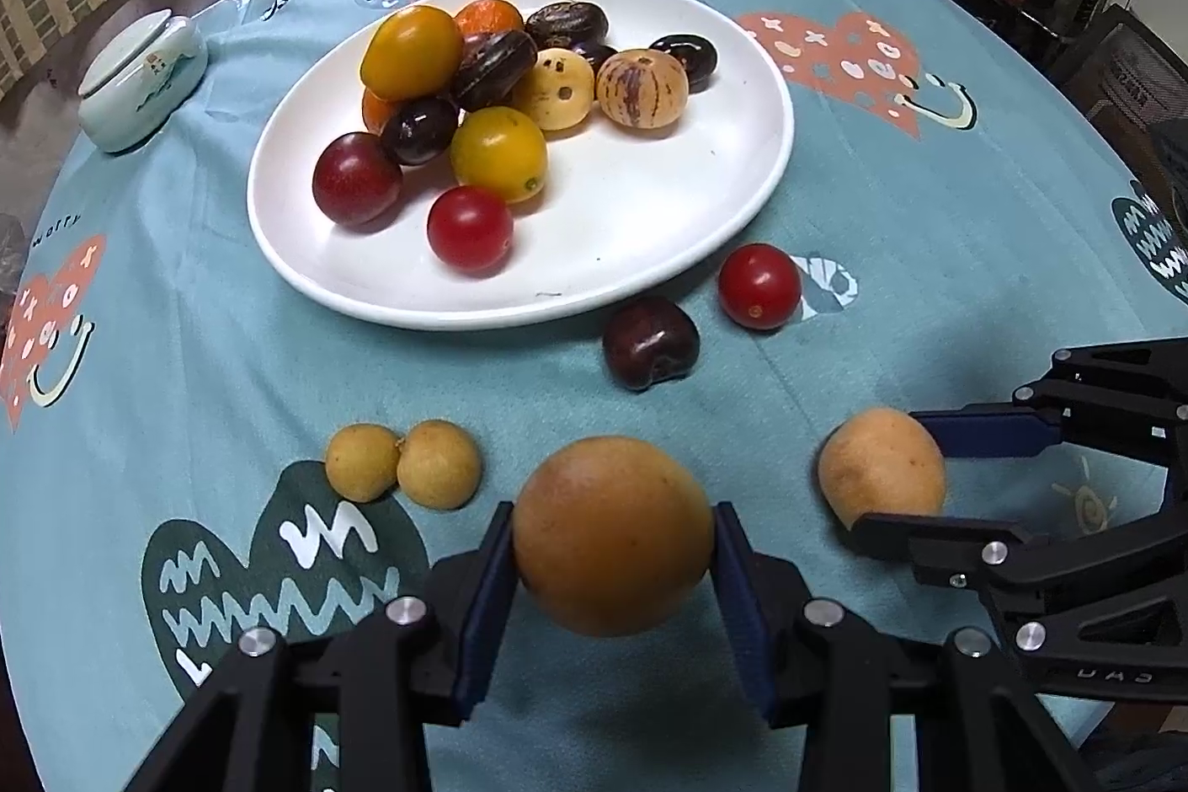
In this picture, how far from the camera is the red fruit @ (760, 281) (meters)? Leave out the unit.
0.168
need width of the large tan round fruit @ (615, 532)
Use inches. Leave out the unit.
1.7
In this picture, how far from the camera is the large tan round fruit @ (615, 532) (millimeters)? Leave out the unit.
97
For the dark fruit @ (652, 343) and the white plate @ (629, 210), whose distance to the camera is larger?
white plate
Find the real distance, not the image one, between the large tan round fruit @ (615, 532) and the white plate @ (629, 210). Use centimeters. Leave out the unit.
14.4
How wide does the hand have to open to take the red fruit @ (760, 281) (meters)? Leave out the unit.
0.029
